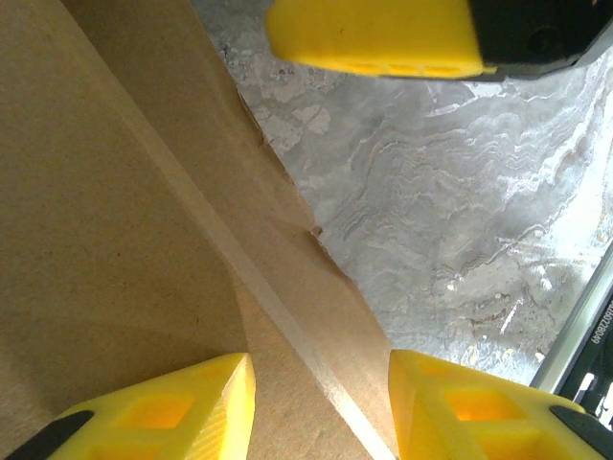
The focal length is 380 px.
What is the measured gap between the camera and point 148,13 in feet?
0.370

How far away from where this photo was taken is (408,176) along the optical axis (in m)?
0.184

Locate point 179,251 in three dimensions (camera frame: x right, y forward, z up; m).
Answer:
(-0.028, 0.079, -0.004)

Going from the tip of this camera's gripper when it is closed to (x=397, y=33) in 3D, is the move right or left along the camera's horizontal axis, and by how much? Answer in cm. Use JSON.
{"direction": "right", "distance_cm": 2.2}

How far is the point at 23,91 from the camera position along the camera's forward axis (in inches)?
2.56

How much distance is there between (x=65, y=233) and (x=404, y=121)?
151mm

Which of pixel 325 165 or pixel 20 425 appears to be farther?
pixel 325 165

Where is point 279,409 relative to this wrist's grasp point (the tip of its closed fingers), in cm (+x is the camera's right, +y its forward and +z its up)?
(-0.9, 0.2, -1.0)

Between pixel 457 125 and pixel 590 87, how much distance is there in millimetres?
144

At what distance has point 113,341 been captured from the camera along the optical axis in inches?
2.95

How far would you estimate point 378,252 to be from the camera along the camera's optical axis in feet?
0.591

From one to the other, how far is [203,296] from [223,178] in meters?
0.058

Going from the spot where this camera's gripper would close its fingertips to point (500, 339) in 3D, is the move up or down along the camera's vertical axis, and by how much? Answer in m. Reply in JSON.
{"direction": "down", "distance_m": 0.036}

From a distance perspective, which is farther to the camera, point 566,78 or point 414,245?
point 566,78

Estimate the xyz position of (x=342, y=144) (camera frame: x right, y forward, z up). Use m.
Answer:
(0.013, 0.162, 0.037)

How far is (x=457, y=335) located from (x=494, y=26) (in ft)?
0.570

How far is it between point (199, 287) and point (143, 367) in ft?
0.066

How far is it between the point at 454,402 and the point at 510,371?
225mm

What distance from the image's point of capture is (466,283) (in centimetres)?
21.8

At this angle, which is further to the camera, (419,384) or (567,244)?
(567,244)

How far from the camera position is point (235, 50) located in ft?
0.437

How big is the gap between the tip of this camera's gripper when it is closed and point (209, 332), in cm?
2.9

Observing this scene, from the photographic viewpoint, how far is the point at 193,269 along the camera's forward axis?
0.265 feet

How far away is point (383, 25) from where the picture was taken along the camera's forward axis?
104mm

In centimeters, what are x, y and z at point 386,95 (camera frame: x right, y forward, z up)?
(3.4, 17.1, 6.2)

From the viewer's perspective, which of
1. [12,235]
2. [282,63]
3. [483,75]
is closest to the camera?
[12,235]

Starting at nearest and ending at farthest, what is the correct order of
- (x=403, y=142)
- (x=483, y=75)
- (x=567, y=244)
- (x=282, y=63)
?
(x=483, y=75)
(x=282, y=63)
(x=403, y=142)
(x=567, y=244)
